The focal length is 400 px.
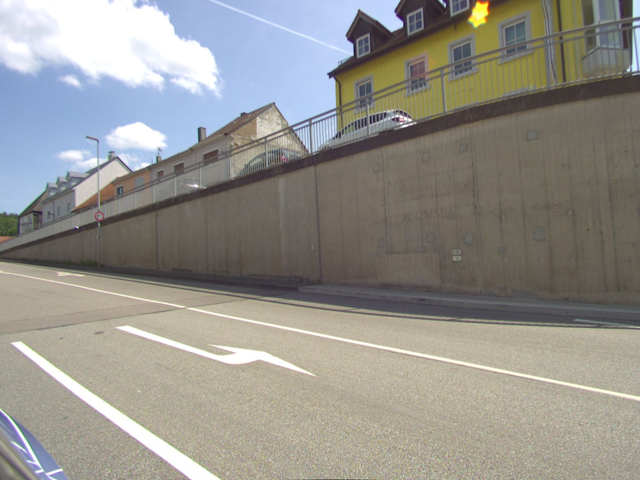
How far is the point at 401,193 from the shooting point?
36.3 ft

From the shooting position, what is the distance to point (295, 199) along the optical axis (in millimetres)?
14002

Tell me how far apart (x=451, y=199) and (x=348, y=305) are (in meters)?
3.72

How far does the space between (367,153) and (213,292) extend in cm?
658

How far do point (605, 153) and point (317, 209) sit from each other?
313 inches

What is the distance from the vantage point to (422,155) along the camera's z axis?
10654 mm

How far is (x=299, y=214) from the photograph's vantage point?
13773mm

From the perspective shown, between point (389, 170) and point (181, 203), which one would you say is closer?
point (389, 170)

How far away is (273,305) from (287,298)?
1.19 m

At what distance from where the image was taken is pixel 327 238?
12.9m

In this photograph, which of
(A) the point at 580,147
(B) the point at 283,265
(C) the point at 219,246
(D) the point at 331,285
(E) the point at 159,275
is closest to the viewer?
(A) the point at 580,147

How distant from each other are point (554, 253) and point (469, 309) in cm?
232

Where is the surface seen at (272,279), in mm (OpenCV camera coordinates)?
(-1741, 1391, 14747)

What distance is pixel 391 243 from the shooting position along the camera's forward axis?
11.2 m

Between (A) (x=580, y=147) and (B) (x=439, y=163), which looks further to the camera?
(B) (x=439, y=163)

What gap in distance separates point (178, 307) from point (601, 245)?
9.74 m

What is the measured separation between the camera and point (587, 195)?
843 centimetres

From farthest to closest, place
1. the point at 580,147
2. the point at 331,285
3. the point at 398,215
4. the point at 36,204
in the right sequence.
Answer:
the point at 36,204
the point at 331,285
the point at 398,215
the point at 580,147

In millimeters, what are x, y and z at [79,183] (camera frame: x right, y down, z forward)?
(-31898, -7288, 54641)

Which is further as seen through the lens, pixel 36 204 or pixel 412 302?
pixel 36 204

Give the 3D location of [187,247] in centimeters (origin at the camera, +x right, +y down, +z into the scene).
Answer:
(-628, 33, 1923)

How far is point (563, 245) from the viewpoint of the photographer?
28.2ft

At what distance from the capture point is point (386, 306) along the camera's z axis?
937 cm
